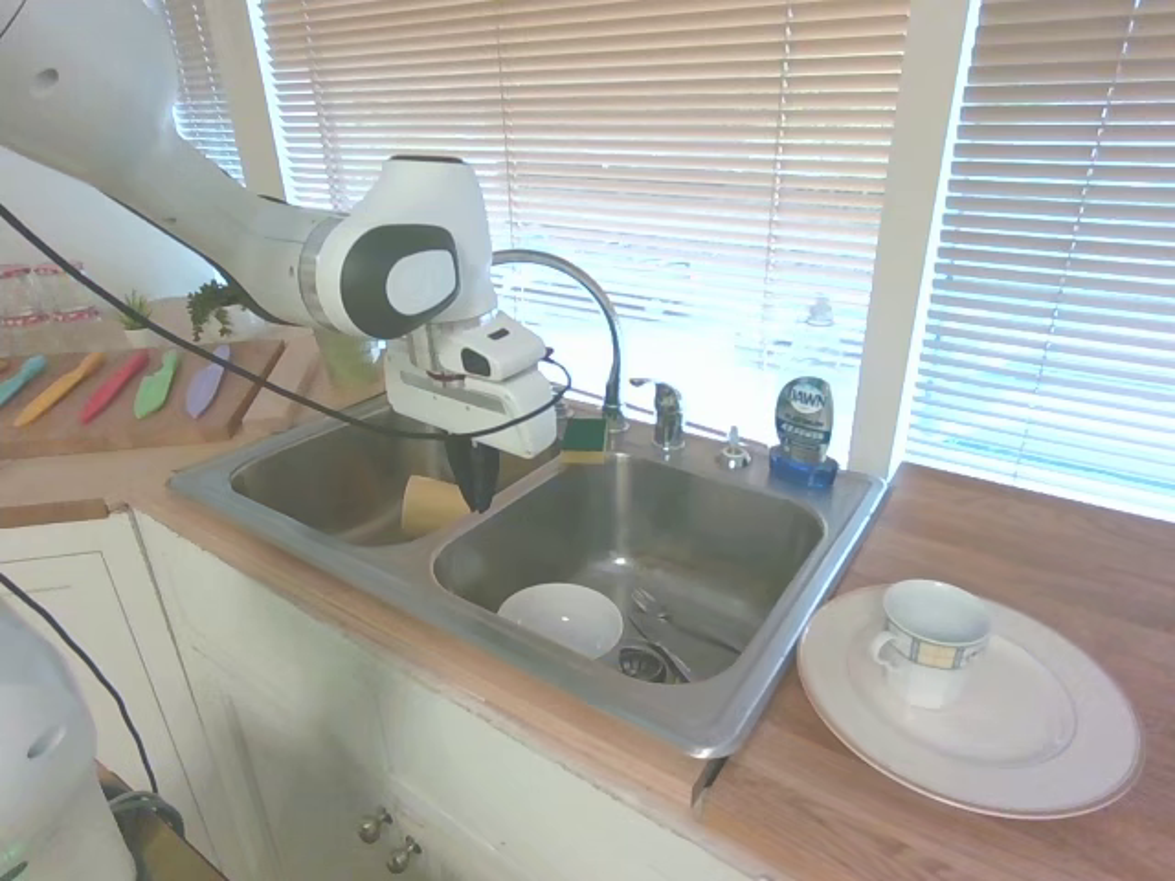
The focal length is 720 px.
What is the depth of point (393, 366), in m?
0.72
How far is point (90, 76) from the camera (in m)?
0.34
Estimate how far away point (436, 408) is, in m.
0.70
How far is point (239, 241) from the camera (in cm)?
55.0
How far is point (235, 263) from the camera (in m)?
0.56
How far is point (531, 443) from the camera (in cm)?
63.7
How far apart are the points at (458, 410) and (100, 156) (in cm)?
35.8
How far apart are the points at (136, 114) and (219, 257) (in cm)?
19.3
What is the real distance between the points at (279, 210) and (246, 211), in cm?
2.8
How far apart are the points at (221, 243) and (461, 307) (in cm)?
18.5
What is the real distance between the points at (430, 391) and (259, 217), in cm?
21.3
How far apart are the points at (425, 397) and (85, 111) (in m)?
0.39
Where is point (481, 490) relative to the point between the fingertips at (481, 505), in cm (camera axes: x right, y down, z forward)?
0.5, -1.8, -3.1
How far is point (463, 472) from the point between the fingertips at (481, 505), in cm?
4.6
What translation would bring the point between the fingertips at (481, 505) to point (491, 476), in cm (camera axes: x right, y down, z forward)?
1.4, -3.3, -3.4
